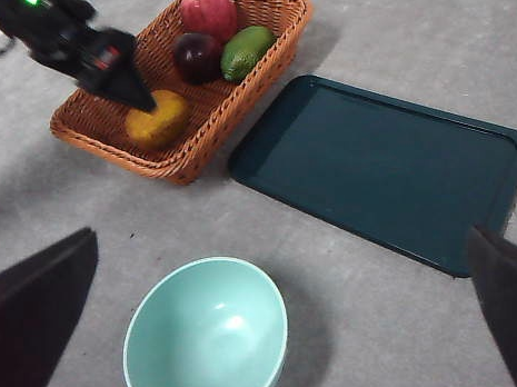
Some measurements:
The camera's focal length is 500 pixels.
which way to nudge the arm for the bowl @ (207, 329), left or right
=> Hmm, left.
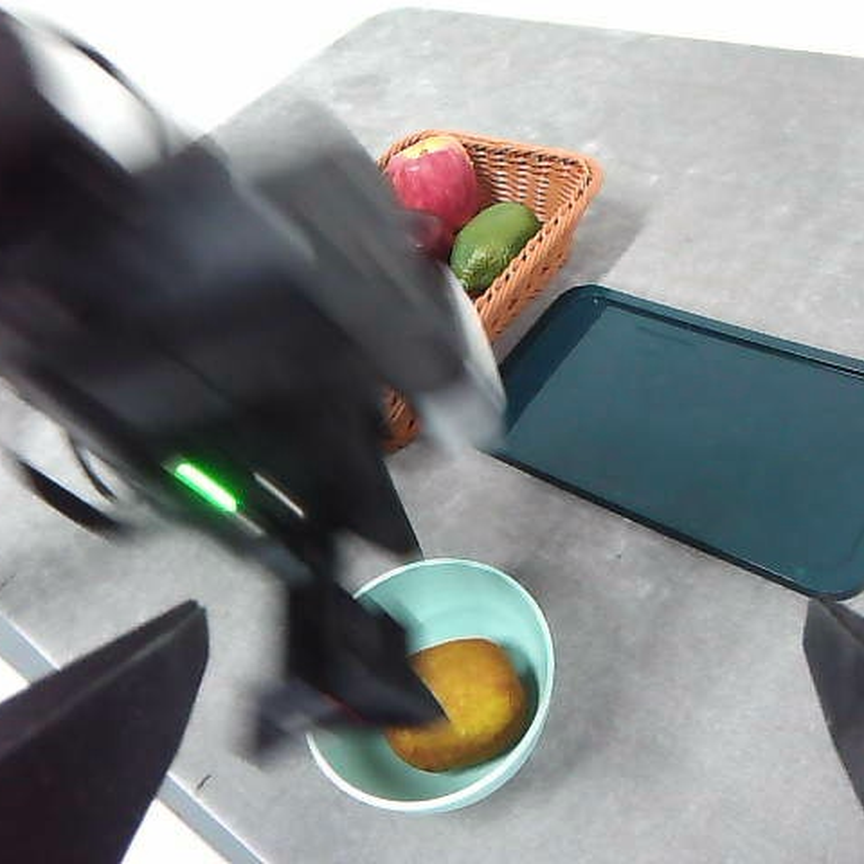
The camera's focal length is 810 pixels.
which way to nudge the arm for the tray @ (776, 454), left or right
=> Hmm, right.
